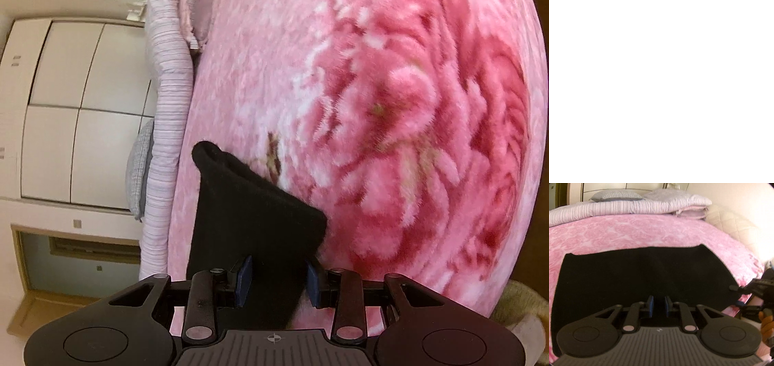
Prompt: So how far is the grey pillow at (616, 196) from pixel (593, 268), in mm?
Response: 733

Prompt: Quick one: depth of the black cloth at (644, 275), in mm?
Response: 208

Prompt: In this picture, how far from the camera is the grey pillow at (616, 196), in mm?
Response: 602

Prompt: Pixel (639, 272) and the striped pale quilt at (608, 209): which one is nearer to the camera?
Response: pixel (639, 272)

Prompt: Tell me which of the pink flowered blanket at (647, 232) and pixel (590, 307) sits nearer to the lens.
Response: pixel (590, 307)

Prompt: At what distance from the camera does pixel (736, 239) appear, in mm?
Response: 777

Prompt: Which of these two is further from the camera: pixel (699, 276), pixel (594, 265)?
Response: pixel (699, 276)

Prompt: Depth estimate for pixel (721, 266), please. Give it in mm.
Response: 268

